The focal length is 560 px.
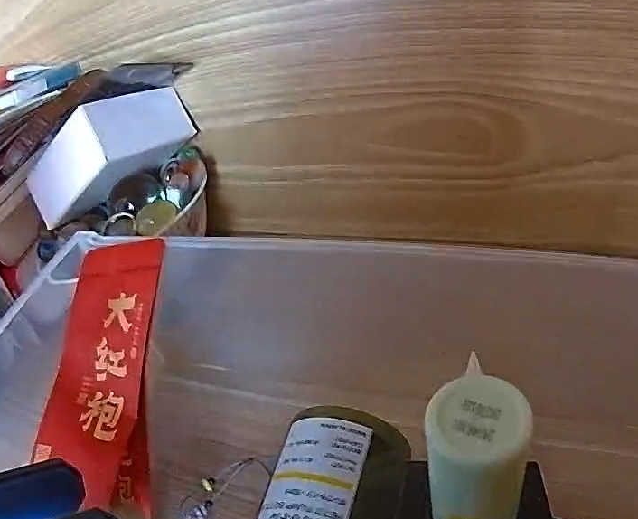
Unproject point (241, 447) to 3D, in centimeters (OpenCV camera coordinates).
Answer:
(-3.3, 7.3, 21.5)

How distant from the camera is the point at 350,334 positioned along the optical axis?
0.197 meters

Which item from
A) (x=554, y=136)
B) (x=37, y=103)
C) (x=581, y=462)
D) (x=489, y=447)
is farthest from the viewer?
(x=37, y=103)

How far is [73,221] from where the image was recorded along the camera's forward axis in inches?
11.49

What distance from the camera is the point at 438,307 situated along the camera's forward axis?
17.2 cm

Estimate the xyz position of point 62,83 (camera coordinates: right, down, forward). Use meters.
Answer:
(-0.168, -0.114, 0.318)

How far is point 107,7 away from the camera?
29.0cm

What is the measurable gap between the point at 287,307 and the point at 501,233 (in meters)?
0.126

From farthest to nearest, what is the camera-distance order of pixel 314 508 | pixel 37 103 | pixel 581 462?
pixel 37 103 > pixel 581 462 > pixel 314 508

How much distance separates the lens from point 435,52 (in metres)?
0.230

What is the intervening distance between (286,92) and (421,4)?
85 millimetres

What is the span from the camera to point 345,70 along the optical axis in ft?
0.838

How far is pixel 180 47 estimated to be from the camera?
28.7 cm

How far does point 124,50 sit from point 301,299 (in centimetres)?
21.1

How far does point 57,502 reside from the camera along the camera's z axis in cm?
14.1

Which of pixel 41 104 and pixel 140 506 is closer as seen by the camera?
pixel 140 506

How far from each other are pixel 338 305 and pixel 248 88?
0.149 meters

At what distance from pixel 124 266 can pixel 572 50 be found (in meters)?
0.199

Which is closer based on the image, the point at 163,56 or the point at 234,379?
the point at 234,379

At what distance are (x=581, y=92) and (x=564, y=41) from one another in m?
0.024

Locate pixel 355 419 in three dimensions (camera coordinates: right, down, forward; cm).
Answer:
(1.0, 4.7, 16.1)

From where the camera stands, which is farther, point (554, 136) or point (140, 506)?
point (554, 136)

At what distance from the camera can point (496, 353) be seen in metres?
0.173
